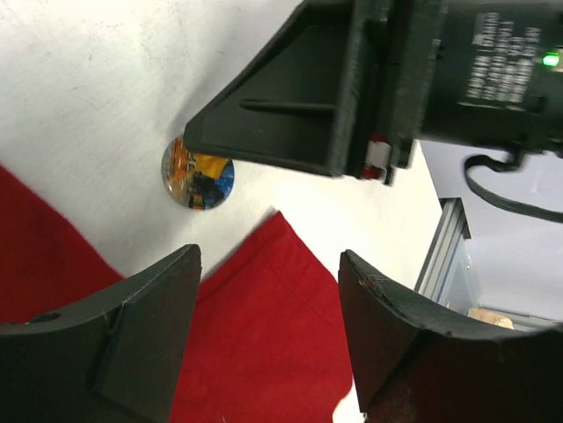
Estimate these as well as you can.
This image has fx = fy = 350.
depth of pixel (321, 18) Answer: about 132 mm
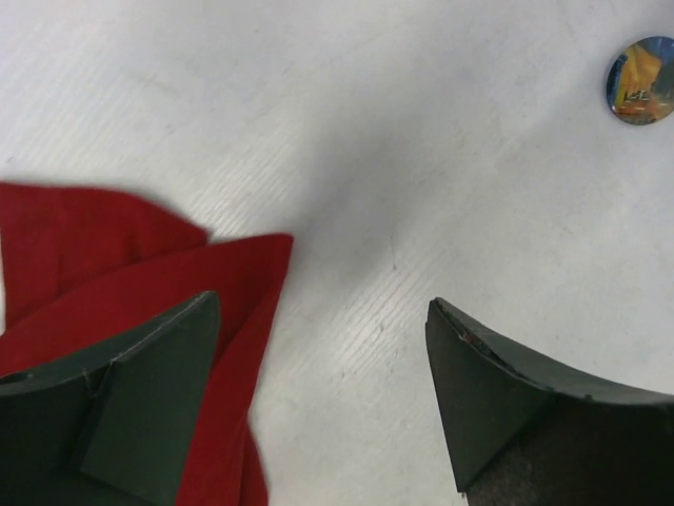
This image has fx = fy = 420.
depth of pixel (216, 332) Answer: about 146 mm
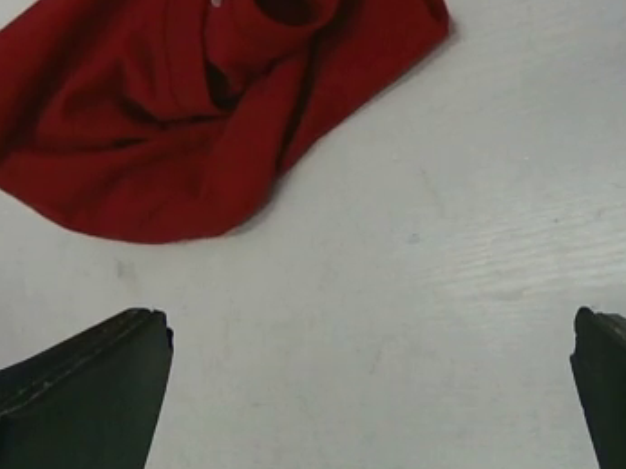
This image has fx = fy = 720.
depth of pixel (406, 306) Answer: about 326 mm
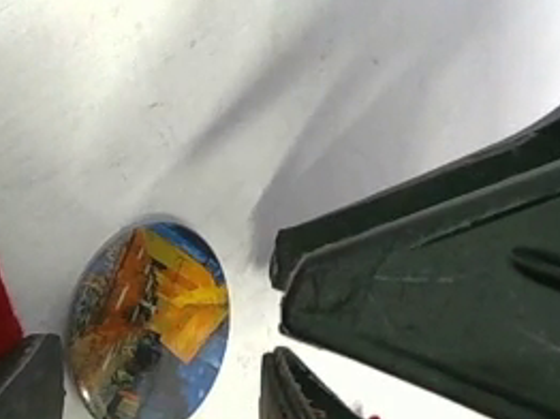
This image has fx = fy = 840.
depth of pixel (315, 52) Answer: about 201 mm
